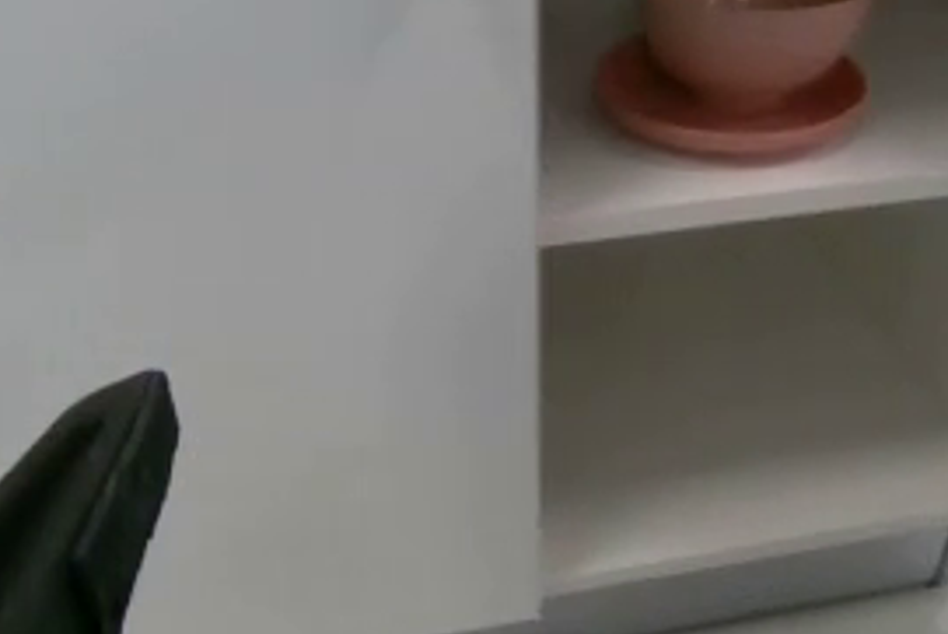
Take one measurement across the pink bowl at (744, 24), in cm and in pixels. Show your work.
Physical span ≈ 12.2 cm
Edge pixels: (648, 24), (862, 24)
Span in the image = 862 - 648 = 214 px
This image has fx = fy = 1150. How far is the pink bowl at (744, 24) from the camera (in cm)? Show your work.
Depth = focal length × physical span / span in the image = 1150 × 12.2 / 214 = 65.6 cm
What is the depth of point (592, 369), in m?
0.93
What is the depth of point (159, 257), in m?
0.54
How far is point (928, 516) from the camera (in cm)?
83.2
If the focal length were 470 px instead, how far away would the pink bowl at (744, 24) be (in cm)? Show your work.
Depth = focal length × physical span / span in the image = 470 × 12.2 / 214 = 26.8 cm
